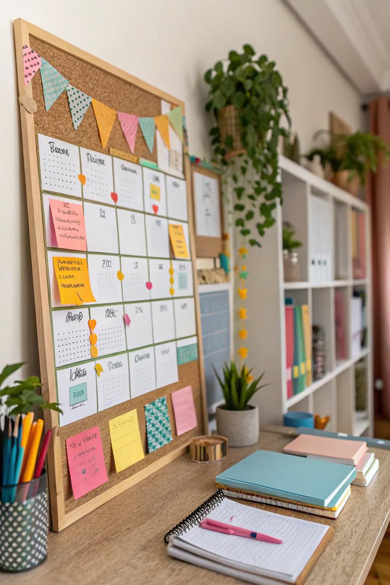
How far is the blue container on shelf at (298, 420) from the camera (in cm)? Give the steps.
Opposite edges: (283, 419), (314, 420)
True size across the line of sight ≈ 10.0 cm
Size in pixels = √((314 − 283)² + (420 − 419)²) = 31 px
Focal length ≈ 500 px
Distance from the camera = focal length × true size / size in pixels = 500 × 10.0 / 31 = 161.3 cm
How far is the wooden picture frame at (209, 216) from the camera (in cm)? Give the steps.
Opposite edges: (204, 167), (209, 258)
True size across the line of sight ≈ 29.3 cm
Size in pixels = √((209 − 204)² + (258 − 167)²) = 91 px
Distance from the camera = focal length × true size / size in pixels = 500 × 29.3 / 91 = 161.0 cm
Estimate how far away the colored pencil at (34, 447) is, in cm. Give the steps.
Opposite edges: (39, 419), (26, 482)
True size across the line of sight ≈ 10.5 cm
Size in pixels = √((39 − 26)² + (482 − 419)²) = 64 px
Distance from the camera = focal length × true size / size in pixels = 500 × 10.5 / 64 = 82.0 cm
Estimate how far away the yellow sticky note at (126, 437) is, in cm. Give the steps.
Opposite edges: (121, 415), (130, 466)
True size across the line of sight ≈ 11.9 cm
Size in pixels = √((130 − 121)² + (466 − 415)²) = 52 px
Distance from the camera = focal length × true size / size in pixels = 500 × 11.9 / 52 = 114.4 cm
